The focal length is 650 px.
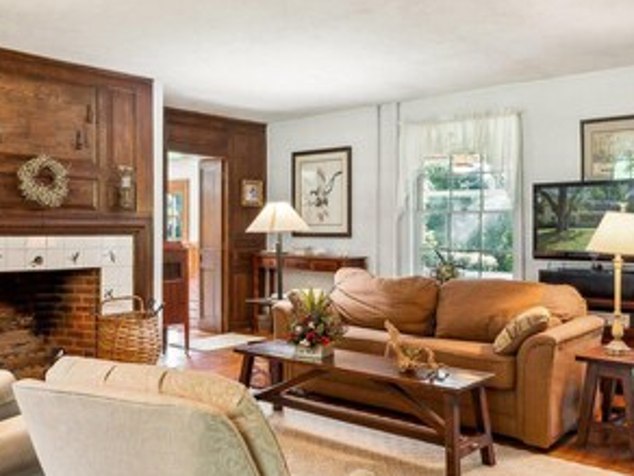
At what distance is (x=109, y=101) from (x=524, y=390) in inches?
153

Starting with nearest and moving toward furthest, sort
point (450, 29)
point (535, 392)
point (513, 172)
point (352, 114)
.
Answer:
point (535, 392) < point (450, 29) < point (513, 172) < point (352, 114)

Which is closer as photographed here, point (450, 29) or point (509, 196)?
point (450, 29)

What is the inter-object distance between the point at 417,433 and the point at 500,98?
3.65m

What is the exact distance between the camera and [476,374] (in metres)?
3.41

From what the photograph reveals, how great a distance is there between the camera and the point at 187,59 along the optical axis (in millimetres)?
4947

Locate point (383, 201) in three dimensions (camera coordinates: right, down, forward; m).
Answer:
(0.70, -0.39, 6.77)

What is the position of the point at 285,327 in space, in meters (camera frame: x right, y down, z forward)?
(-0.22, 0.65, 4.73)

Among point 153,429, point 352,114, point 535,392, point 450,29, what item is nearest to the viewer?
point 153,429

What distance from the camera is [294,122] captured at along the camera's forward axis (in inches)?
300

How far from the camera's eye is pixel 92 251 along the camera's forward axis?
5230 millimetres

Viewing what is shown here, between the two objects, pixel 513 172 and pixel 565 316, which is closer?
pixel 565 316

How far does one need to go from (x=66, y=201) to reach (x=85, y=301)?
2.69 ft

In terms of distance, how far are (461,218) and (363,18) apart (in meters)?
2.78

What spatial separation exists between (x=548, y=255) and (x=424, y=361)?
7.86 feet

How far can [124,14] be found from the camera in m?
3.92

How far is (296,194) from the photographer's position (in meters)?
7.56

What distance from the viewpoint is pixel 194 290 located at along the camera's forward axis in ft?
30.6

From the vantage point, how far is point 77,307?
17.3 ft

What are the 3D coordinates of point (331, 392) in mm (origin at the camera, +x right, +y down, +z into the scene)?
(101, 1040, 4366)

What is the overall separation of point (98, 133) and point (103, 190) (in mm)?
459

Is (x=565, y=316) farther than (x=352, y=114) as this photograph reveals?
No

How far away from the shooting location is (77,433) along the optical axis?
4.67 ft
